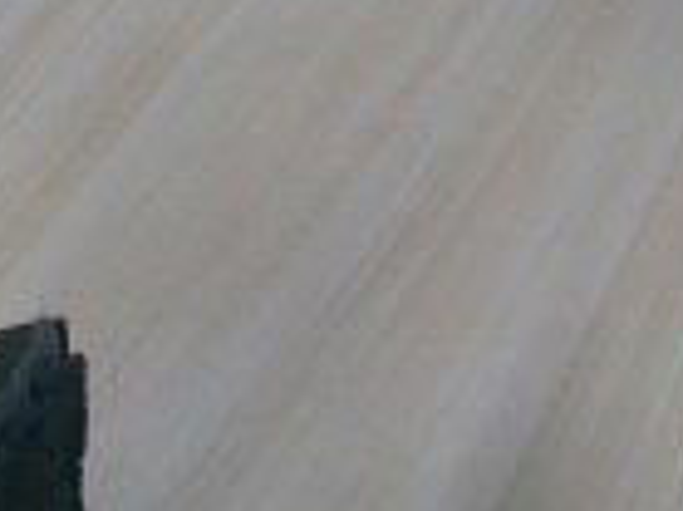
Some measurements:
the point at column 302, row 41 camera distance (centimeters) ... 19
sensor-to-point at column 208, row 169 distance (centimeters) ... 18
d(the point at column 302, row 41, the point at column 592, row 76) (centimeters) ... 5
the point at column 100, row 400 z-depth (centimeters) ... 15
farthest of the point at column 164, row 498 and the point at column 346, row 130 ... point at column 346, row 130
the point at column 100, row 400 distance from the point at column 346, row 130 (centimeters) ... 6
